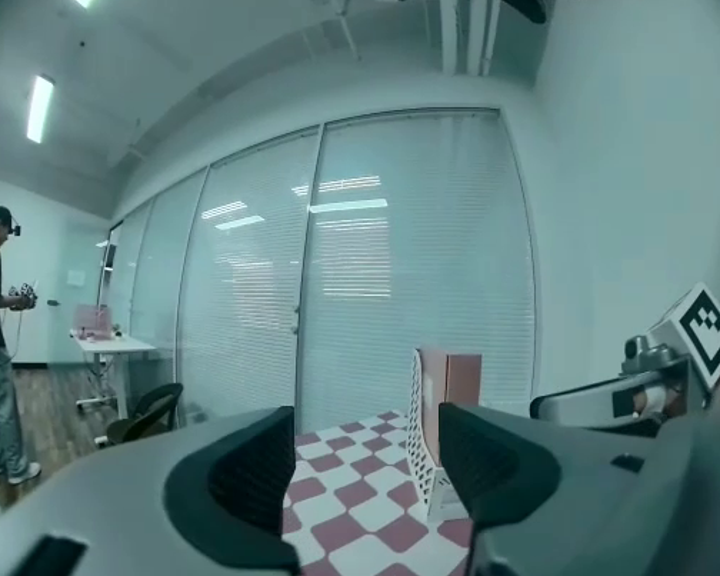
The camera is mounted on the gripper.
[INFO] which nearer the surface at 316,247 or the surface at 380,453: surface at 380,453
[INFO] larger camera distance the surface at 252,223 or the surface at 487,345: surface at 252,223
[INFO] farther from lens, the surface at 307,299 or the surface at 367,439: surface at 307,299
